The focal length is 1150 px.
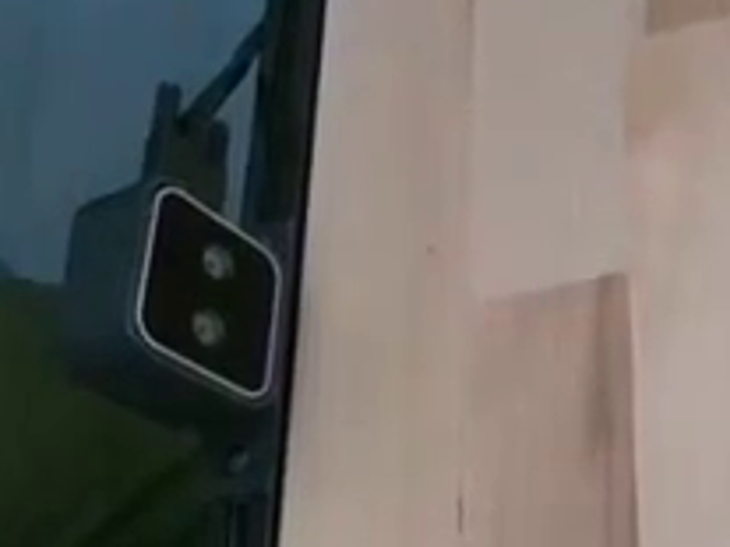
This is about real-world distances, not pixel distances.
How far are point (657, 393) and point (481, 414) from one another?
45mm

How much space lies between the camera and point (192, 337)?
0.935 ft

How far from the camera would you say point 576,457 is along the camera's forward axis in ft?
0.845

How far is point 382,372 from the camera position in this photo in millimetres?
298

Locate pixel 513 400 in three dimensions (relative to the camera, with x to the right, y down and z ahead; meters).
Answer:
(0.035, 0.030, 0.273)

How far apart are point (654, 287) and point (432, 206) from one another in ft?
0.235

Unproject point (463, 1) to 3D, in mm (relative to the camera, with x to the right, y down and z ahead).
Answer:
(30, -78, 345)

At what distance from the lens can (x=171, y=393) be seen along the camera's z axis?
28.6 cm

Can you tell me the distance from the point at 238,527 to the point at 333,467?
2.8cm

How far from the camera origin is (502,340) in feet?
0.929

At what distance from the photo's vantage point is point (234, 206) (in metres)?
0.337

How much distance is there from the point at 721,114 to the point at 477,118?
0.230 ft

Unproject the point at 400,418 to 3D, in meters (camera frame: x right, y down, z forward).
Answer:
(0.009, 0.036, 0.289)

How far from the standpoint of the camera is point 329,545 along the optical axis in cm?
28.2

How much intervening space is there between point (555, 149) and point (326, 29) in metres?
0.098

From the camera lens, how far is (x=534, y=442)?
265 millimetres

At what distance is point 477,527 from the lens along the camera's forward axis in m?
0.262

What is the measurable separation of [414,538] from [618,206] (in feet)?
0.312
